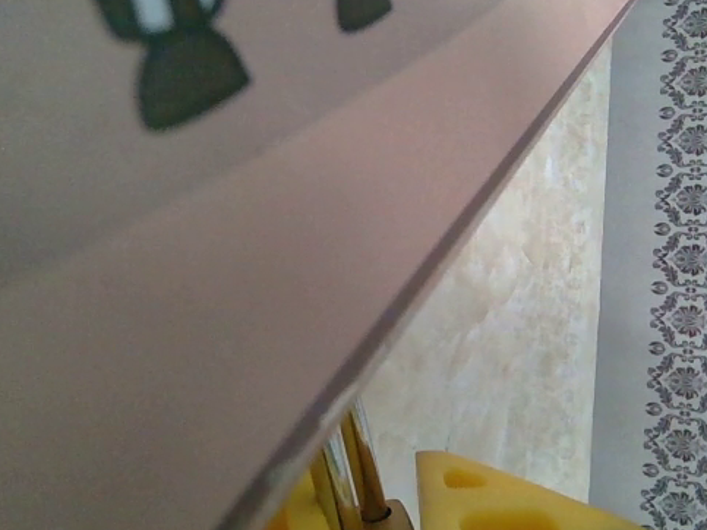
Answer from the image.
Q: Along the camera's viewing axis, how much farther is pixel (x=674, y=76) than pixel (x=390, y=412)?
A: ~35.4 cm
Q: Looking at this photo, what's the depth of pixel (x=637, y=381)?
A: ~56.1 cm
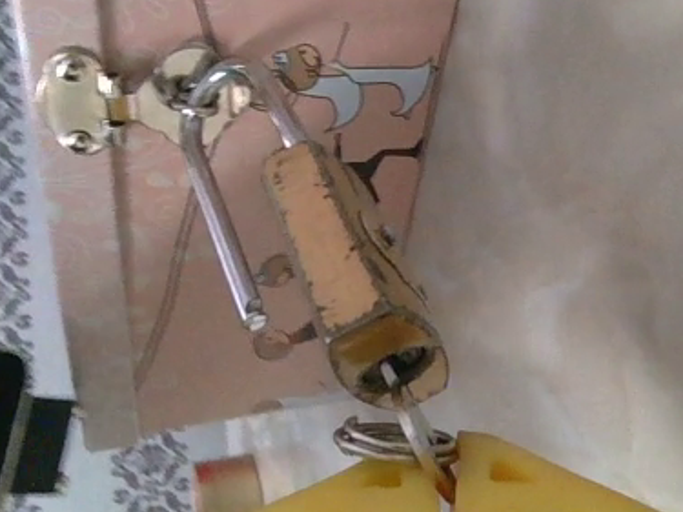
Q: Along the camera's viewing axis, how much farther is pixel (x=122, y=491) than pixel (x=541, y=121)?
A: ~62.3 cm
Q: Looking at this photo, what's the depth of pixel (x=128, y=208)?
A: ~15.9 cm
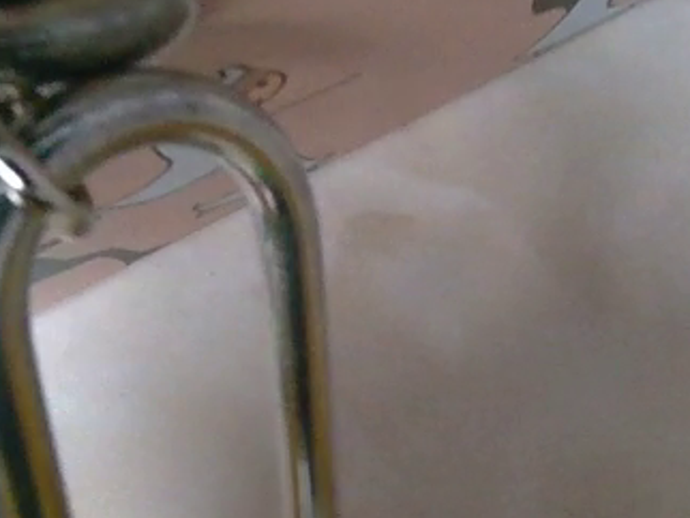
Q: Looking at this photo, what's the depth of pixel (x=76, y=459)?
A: ~10.3 cm
